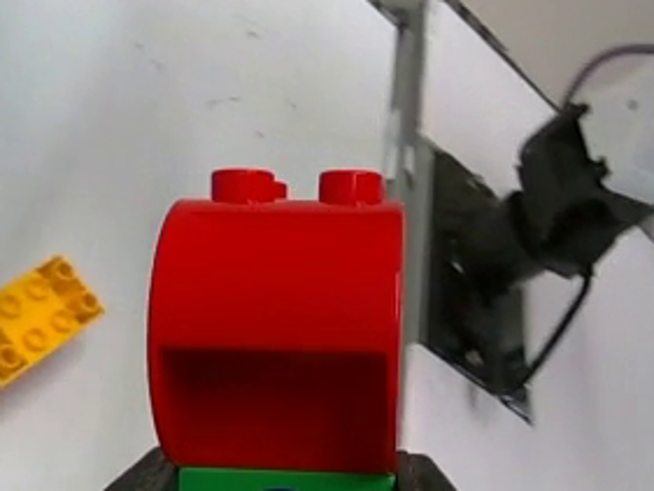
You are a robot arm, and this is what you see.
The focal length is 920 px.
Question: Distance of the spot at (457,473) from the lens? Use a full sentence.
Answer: Measured from the camera, the spot at (457,473) is 56.3 cm away.

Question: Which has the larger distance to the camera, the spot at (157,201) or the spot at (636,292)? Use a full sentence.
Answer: Between the spot at (157,201) and the spot at (636,292), the object deeper in the scene is the spot at (636,292).

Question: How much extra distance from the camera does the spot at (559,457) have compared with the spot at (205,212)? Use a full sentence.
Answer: The spot at (559,457) is farther from the camera than the spot at (205,212) by 53.4 cm.

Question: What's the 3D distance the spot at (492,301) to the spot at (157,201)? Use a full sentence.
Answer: The vector from the spot at (492,301) to the spot at (157,201) has a length of 28.1 cm.

